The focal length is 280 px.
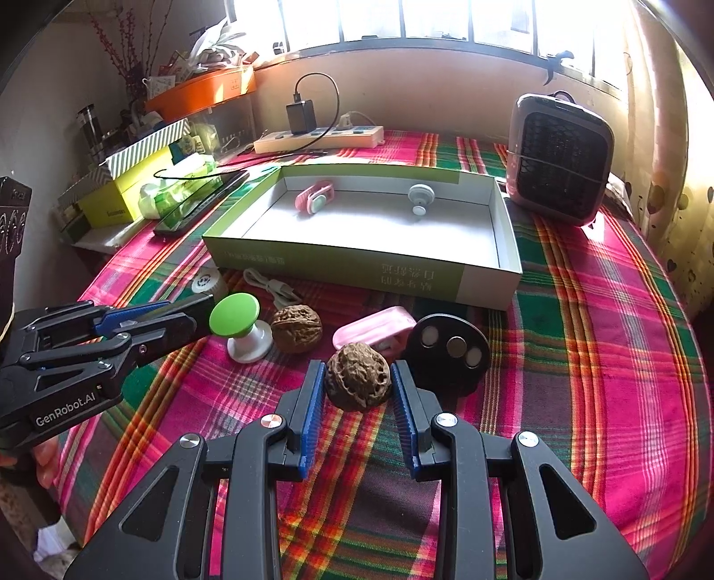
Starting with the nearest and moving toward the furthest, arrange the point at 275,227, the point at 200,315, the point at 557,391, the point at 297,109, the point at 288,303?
the point at 557,391
the point at 200,315
the point at 288,303
the point at 275,227
the point at 297,109

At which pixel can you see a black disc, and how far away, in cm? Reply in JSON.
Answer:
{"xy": [449, 350], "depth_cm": 13.3}

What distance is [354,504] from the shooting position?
0.338 ft

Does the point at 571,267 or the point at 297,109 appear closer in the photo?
the point at 571,267

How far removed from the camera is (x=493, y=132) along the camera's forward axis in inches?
17.60

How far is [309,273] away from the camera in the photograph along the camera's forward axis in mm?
198

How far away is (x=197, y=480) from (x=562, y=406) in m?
0.177

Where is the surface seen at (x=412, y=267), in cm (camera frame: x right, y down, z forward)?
(3.5, -2.0, 16.6)

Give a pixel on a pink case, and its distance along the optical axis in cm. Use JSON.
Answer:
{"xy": [375, 328], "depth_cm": 14.4}

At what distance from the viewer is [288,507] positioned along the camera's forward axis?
4.05 inches

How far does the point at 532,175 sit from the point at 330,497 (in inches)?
12.43

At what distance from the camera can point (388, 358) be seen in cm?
14.3

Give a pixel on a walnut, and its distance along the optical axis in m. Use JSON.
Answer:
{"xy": [358, 377], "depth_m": 0.105}

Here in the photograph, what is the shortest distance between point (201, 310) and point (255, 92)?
2.242ft

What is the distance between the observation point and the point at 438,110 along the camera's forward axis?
46.2 cm

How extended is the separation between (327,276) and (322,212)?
10.6 centimetres

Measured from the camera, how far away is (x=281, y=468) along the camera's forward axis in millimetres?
65

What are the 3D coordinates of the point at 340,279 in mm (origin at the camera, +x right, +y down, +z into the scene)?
(-10, -14, 195)

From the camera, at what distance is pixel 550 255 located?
203 mm

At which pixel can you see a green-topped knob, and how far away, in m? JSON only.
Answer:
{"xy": [235, 315], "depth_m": 0.150}

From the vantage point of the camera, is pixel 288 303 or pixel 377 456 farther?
pixel 288 303

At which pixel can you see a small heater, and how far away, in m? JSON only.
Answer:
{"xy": [560, 159], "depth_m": 0.187}
